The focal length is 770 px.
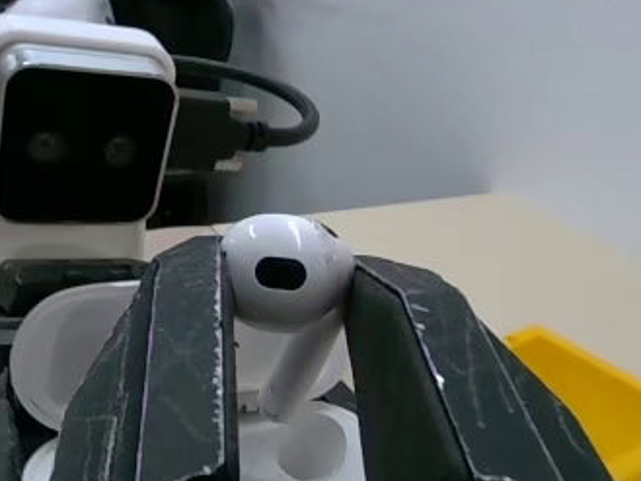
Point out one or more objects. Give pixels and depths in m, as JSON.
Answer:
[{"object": "earbud", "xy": [285, 273], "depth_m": 0.096}]

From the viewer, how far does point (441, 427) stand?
0.215 feet

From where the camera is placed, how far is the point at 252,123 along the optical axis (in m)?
0.217

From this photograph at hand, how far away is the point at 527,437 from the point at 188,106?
0.152m

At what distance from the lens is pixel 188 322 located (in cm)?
7.2

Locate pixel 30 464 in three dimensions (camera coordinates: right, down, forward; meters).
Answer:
(-0.047, 0.037, 0.121)

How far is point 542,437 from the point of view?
66mm

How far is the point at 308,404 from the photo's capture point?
13.8 centimetres

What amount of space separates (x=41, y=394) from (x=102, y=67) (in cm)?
7.7

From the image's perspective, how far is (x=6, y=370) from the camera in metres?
0.151

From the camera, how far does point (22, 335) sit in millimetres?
138

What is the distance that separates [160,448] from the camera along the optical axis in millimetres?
59

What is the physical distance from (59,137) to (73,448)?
127 mm

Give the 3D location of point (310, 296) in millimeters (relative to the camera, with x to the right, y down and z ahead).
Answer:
(-1, 7, 96)
